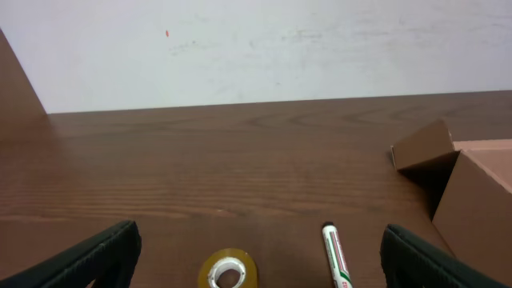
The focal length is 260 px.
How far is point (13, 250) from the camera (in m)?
0.297
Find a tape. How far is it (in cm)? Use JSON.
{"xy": [230, 258], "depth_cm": 25.2}
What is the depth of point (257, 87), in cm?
57.7
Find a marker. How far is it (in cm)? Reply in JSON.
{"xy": [330, 231], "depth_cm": 27.3}
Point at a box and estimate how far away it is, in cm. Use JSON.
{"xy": [472, 221], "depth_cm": 23.1}
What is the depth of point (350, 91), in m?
0.577
